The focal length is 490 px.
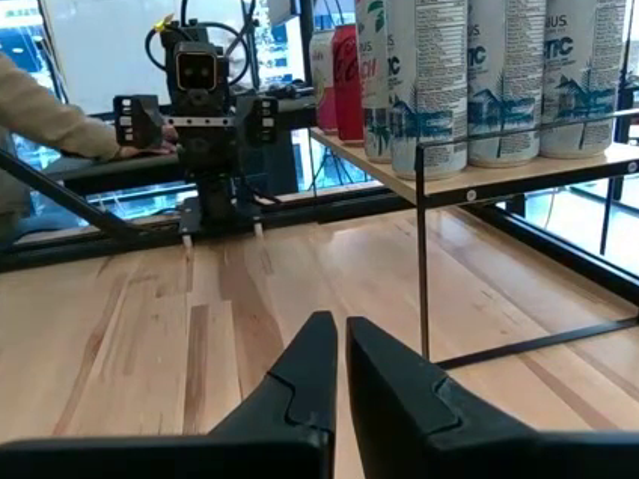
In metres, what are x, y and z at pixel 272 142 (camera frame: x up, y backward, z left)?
(0.112, -0.567, 0.055)

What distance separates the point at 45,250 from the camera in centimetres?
71.8

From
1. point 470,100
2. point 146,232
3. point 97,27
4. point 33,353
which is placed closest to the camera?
point 470,100

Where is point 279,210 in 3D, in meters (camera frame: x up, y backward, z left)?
(0.048, -0.808, 0.067)

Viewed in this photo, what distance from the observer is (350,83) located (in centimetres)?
50.5

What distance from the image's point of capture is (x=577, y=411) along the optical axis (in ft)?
1.093

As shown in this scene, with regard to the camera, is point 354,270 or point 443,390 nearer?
point 443,390

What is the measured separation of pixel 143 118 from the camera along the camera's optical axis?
0.523m

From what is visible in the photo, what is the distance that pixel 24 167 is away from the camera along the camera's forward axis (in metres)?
0.656

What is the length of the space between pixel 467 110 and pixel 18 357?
1.537 ft

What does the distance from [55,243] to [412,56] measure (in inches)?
25.33

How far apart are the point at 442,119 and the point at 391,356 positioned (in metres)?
0.298

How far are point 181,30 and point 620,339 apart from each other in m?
0.562

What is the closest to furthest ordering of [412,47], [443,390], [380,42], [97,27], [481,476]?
1. [481,476]
2. [443,390]
3. [412,47]
4. [380,42]
5. [97,27]

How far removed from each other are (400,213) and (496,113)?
0.409 meters

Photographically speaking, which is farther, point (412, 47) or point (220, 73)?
point (220, 73)

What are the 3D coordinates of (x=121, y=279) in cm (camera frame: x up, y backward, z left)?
(-5.2, -63.0, 26.0)

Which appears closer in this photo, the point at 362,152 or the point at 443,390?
the point at 443,390

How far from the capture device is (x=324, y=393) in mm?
68

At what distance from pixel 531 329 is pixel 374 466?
0.393 metres

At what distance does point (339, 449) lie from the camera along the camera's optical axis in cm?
32.1

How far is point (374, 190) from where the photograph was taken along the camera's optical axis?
2.733 ft

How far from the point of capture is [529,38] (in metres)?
0.349
